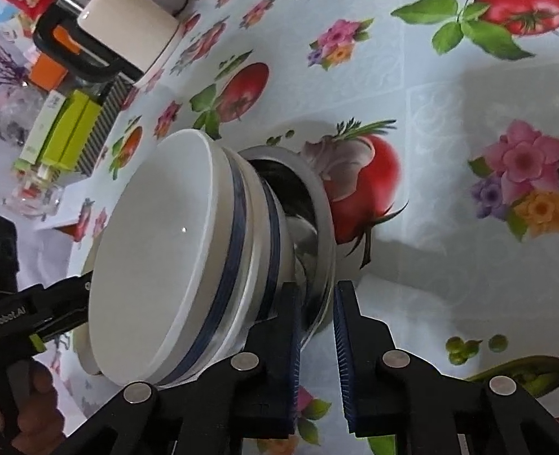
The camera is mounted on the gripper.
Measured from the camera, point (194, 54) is 16.9 inches away.
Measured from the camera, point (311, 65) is 9.6 inches away.
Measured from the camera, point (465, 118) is 5.8 inches away.
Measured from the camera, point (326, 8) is 10.2 inches away.
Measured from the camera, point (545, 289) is 4.0 inches away.
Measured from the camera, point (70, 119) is 22.3 inches away.
